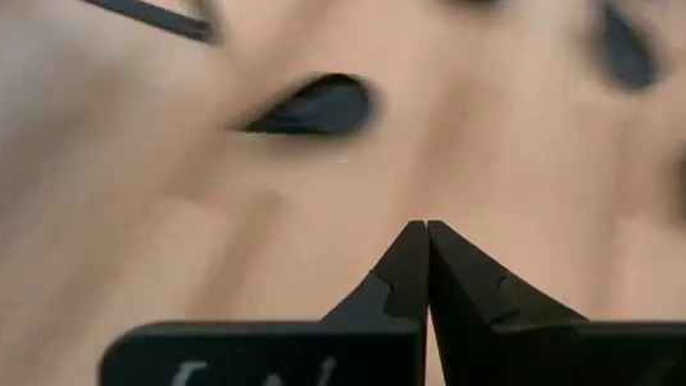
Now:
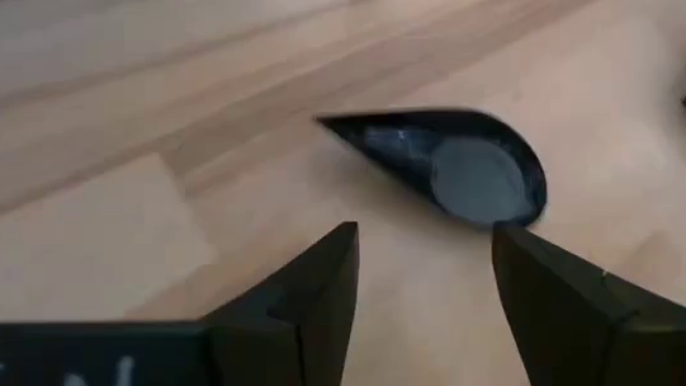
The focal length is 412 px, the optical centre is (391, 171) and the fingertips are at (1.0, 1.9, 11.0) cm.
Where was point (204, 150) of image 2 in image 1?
[191, 181]
